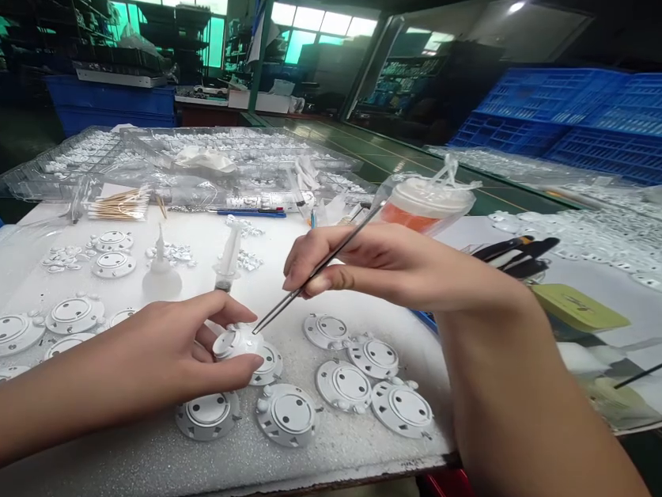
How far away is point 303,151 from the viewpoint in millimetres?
663

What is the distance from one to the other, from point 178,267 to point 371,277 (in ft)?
0.662

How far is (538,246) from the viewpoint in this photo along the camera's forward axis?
12.89 inches

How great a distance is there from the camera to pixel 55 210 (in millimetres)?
255

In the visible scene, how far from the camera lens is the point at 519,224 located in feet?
2.079

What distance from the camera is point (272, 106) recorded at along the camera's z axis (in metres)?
1.509

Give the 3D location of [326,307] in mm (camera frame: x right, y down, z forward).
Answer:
(-6, 84, 281)

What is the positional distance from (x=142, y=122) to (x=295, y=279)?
179.6cm

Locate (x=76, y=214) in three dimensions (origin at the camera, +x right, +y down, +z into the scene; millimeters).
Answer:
(-329, -63, 239)

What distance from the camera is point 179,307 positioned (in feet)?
0.402

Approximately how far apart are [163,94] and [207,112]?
309 mm

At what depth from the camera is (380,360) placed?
0.766 ft

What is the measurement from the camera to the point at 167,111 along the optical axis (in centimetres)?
120.7

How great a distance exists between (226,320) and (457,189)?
308mm

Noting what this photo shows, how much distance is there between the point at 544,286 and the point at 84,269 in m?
0.462

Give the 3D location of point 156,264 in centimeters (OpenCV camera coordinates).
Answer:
(-13.7, 1.8, 16.9)

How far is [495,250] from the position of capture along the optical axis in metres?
0.335
